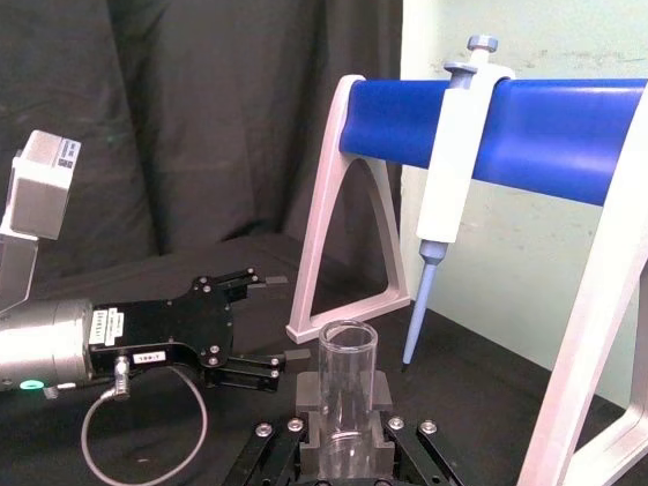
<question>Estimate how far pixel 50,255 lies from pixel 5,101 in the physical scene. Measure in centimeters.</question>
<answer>Roughly 22.1 cm in a straight line.</answer>
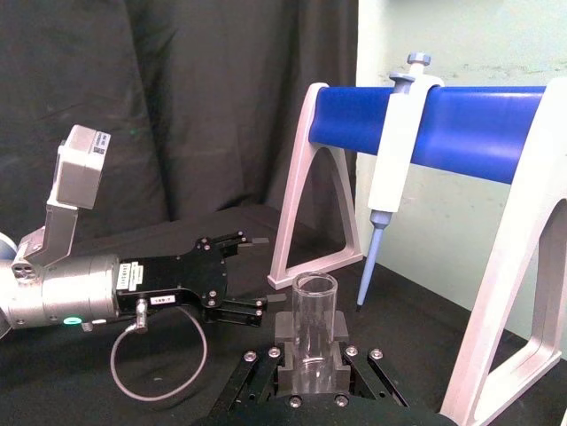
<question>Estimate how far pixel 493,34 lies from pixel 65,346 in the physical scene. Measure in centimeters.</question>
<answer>Roughly 80.1 cm in a straight line.</answer>
